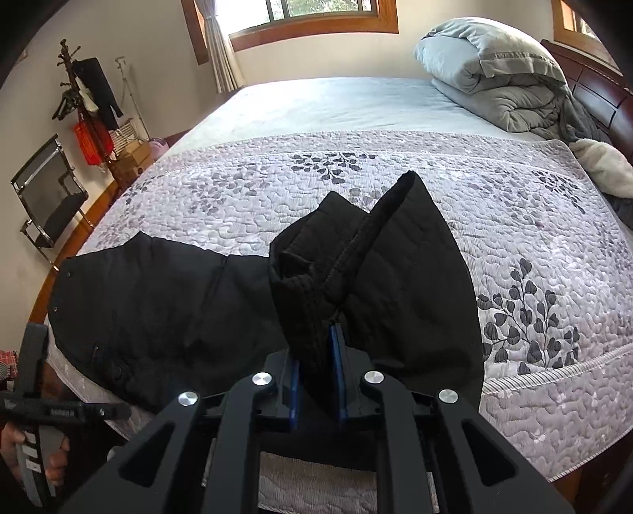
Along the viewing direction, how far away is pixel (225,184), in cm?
It's about 48.6 cm away.
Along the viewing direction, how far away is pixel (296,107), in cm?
It's about 80.8 cm away.
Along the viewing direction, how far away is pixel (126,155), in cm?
It's about 147.9 cm away.
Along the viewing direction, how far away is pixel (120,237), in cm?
It's about 43.0 cm away.
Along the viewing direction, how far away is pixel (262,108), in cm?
It's about 87.2 cm away.
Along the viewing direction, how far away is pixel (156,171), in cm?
It's about 64.0 cm away.
